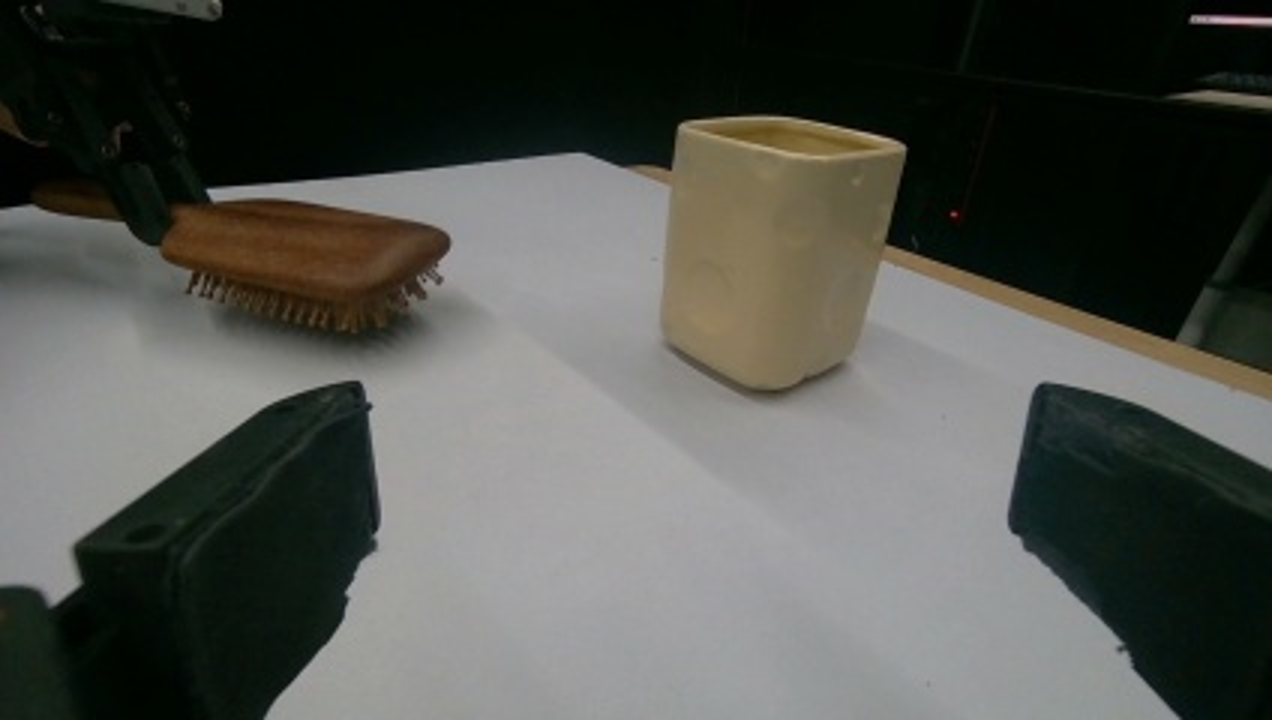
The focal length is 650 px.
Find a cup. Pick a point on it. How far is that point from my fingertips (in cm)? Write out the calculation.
Where the fingertips would meet: pixel (686, 397), depth ≈ 11.2 cm
Cup: pixel (778, 250), depth ≈ 26.5 cm
Forward = object depth - fingertip depth = 26.5 - 11.2 = 15.3 cm
Right of the fingertips ≈ 5.0 cm
Down from the fingertips ≈ -5.1 cm
Total distance = sqrt(forward^2 + right^2 + down^2) = sqrt(15.3^2 + 5.0^2 + (-5.1)^2) = 16.9 cm
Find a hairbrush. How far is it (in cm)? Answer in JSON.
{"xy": [310, 259], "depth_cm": 30.6}
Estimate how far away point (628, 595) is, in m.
0.200
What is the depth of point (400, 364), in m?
0.312
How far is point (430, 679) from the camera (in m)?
0.172
